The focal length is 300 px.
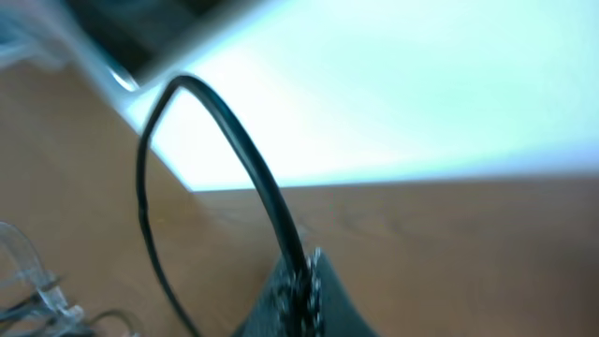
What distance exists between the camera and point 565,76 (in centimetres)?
34.1

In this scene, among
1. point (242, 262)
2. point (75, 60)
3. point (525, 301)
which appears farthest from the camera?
point (75, 60)

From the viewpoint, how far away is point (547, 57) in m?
0.34

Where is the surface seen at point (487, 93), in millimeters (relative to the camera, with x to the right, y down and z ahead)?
(249, -96, 394)

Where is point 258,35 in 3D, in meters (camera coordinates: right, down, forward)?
(-0.067, -0.231, 0.532)

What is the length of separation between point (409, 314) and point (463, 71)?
0.32 metres

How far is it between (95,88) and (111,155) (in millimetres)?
207

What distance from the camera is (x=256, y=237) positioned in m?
0.67

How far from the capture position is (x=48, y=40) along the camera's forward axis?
2.752 ft

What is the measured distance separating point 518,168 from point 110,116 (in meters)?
1.03

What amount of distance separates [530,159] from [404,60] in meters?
0.22

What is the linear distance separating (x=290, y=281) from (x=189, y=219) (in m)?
0.92

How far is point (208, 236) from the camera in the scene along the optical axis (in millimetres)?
774

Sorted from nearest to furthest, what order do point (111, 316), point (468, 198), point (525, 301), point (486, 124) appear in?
point (525, 301), point (486, 124), point (468, 198), point (111, 316)

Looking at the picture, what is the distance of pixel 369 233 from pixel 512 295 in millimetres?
216

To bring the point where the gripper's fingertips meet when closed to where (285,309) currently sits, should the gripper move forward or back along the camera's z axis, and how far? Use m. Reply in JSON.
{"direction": "back", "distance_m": 0.033}

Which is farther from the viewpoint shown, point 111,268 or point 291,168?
point 111,268

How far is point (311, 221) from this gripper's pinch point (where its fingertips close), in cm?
52.6

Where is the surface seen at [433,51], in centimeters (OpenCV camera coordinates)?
(18.1, -15.3, 39.8)

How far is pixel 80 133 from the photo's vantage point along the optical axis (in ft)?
2.83

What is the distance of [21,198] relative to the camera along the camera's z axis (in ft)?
2.49

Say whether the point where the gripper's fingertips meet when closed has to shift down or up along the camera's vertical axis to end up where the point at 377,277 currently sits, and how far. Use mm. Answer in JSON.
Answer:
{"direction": "down", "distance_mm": 123}

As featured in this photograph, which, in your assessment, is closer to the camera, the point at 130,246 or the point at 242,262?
the point at 242,262

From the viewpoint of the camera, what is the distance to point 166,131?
3.081 feet

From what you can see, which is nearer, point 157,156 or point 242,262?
point 242,262

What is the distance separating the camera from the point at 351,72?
0.48 meters

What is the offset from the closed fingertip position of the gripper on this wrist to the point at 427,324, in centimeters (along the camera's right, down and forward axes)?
(15.0, 14.6, 25.1)
